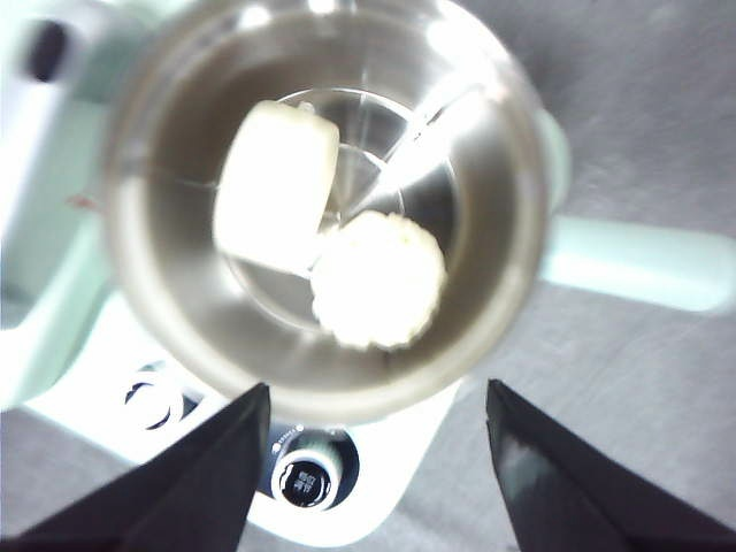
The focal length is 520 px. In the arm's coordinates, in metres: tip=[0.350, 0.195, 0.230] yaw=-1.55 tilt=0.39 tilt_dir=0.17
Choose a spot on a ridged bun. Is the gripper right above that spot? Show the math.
Ridged bun: pixel (378, 280)
Going straight down, the gripper lands at: (390, 354)
Offset right in the picture: about -0.004 m
Offset up in the picture: about 0.028 m
Picture right, in the arm's axes = (cos(yaw), sin(yaw)) = (cos(-1.55), sin(-1.55)) = (0.021, -1.000)
Picture up, in the arm's axes = (-sin(yaw), cos(yaw)) = (1.000, 0.021)
Move = offset right * picture right + offset up * picture up = -0.004 * (0.021, -1.000) + 0.028 * (1.000, 0.021) = (0.028, 0.005) m
Goal = tip + move = (0.350, 0.195) + (0.028, 0.005) = (0.378, 0.200) m
Length of the move = sqrt(0.028^2 + 0.005^2) = 0.028 m
Lined up (within 0.02 m)? 0.028 >= 0.02, so no
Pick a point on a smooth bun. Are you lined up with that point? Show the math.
Smooth bun: pixel (274, 185)
Going straight down, the gripper lands at: (390, 354)
Offset right in the picture: about -0.043 m
Offset up in the picture: about 0.062 m
Picture right, in the arm's axes = (cos(yaw), sin(yaw)) = (cos(-1.55), sin(-1.55)) = (0.021, -1.000)
Picture up, in the arm's axes = (-sin(yaw), cos(yaw)) = (1.000, 0.021)
Move = offset right * picture right + offset up * picture up = -0.043 * (0.021, -1.000) + 0.062 * (1.000, 0.021) = (0.061, 0.044) m
Goal = tip + move = (0.350, 0.195) + (0.061, 0.044) = (0.411, 0.239) m
Length of the move = sqrt(0.061^2 + 0.044^2) = 0.075 m
Lined up (within 0.02 m)? 0.075 >= 0.02, so no
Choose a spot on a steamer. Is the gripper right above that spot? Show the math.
Steamer: pixel (482, 321)
Going straight down, the gripper lands at: (390, 354)
Offset right in the picture: about 0.032 m
Offset up in the picture: about 0.014 m
Picture right, in the arm's axes = (cos(yaw), sin(yaw)) = (cos(-1.55), sin(-1.55)) = (0.021, -1.000)
Picture up, in the arm's axes = (-sin(yaw), cos(yaw)) = (1.000, 0.021)
Move = offset right * picture right + offset up * picture up = 0.032 * (0.021, -1.000) + 0.014 * (1.000, 0.021) = (0.015, -0.032) m
Goal = tip + move = (0.350, 0.195) + (0.015, -0.032) = (0.365, 0.163) m
Length of the move = sqrt(0.015^2 + (-0.032)^2) = 0.035 m
Lined up (within 0.02 m)? 0.035 >= 0.02, so no
